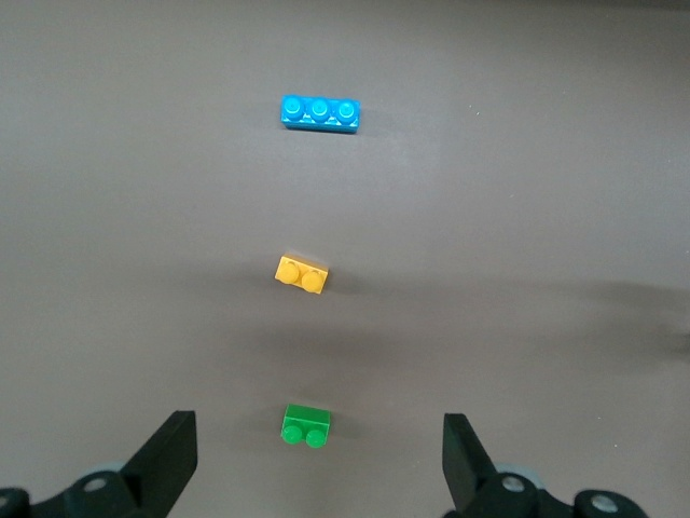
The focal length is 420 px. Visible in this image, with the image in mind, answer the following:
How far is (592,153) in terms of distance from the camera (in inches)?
22.08

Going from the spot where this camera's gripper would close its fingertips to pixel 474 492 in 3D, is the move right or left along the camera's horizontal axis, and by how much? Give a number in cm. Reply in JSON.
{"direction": "right", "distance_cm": 4.6}

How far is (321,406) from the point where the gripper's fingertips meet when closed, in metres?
0.464

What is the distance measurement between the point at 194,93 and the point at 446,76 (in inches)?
12.89

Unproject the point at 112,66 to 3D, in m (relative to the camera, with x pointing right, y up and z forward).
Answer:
(-0.301, 0.251, 0.528)

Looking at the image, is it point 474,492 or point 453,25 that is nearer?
point 474,492

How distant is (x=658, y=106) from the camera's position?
554mm

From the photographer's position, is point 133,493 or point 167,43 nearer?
point 133,493

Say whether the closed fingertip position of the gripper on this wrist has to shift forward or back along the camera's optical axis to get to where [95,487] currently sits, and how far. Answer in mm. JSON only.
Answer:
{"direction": "back", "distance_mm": 62}

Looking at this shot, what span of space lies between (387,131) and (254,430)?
0.461m

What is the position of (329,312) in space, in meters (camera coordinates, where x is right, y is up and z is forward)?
(-0.026, -0.068, 0.584)

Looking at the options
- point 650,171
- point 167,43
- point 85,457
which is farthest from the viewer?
point 85,457

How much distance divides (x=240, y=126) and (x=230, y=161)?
4.7cm

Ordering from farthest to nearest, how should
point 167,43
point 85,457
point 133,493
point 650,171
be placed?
1. point 85,457
2. point 650,171
3. point 167,43
4. point 133,493

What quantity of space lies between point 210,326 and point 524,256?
17.63 inches

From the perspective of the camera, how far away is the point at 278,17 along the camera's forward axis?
525 mm

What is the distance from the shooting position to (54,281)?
1.859ft

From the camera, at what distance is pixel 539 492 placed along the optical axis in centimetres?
10.4

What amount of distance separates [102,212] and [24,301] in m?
0.170

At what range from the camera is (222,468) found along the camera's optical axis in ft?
2.017

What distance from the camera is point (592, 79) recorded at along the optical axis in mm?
546

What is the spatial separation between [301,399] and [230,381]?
0.105 meters

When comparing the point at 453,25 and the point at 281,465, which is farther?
the point at 281,465

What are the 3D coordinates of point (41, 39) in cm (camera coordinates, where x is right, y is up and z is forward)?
(-38.5, 28.1, 52.1)

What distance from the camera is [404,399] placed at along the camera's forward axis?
0.606 m

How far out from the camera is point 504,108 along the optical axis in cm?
54.9

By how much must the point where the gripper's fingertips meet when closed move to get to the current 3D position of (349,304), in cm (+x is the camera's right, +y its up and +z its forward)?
(1.2, 0.5, 41.9)
